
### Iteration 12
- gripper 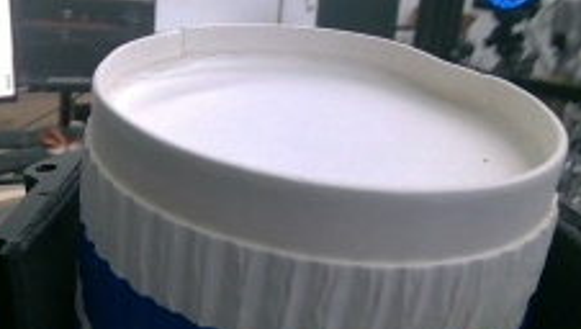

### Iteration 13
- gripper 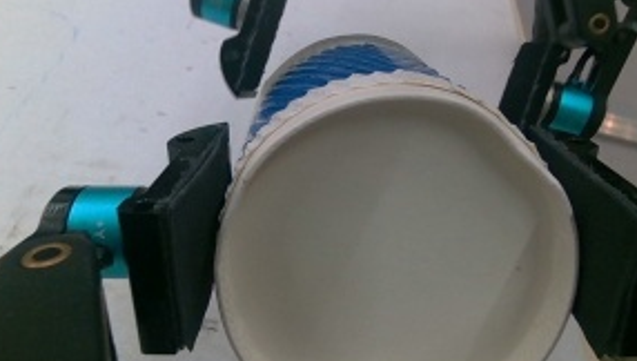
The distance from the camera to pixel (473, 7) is 0.38 meters.
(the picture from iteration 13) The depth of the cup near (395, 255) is 0.08 meters.
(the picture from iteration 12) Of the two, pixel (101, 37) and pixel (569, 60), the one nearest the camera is pixel (101, 37).
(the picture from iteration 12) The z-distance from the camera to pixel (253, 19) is 3.64 meters.
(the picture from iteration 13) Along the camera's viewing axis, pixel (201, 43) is 0.32 meters out.
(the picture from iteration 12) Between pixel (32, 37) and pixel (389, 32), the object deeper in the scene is pixel (389, 32).
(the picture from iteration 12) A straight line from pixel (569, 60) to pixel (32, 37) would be 3.79 meters long.
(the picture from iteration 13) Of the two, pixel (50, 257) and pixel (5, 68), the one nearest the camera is pixel (50, 257).
